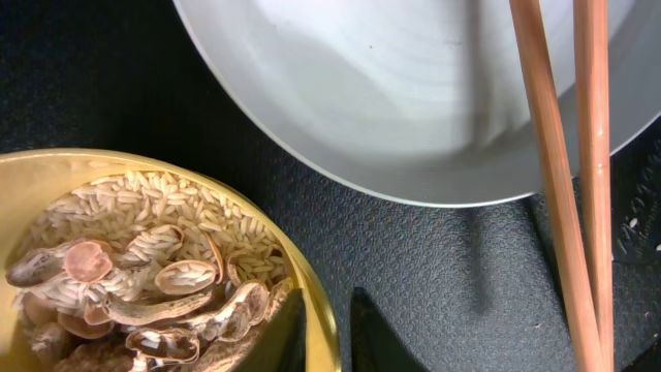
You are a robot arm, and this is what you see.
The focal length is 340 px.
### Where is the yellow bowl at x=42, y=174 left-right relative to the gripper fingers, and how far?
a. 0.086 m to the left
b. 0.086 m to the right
a.

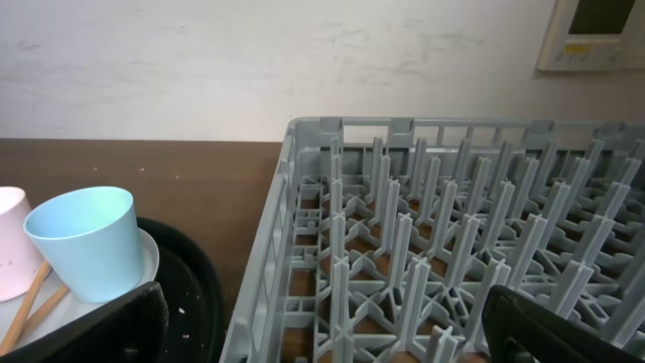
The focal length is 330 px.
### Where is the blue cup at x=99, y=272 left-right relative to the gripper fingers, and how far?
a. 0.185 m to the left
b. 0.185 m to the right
a.

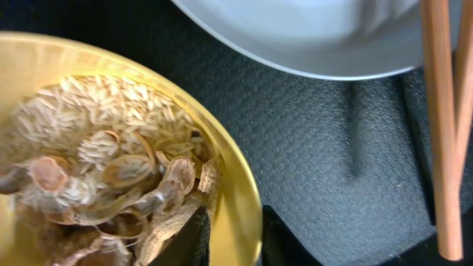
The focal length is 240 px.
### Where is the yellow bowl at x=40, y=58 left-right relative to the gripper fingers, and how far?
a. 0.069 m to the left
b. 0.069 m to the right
a.

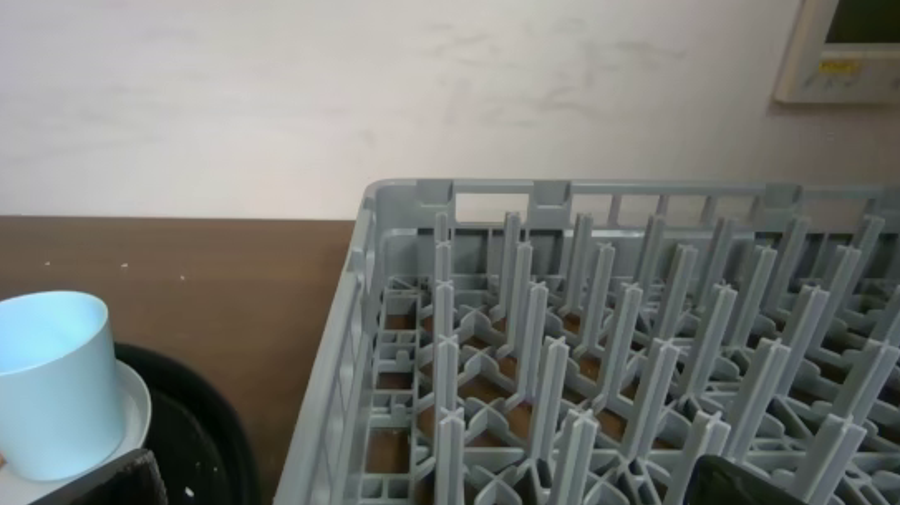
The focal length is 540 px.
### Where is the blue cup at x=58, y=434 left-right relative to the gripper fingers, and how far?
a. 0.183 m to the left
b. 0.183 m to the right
a.

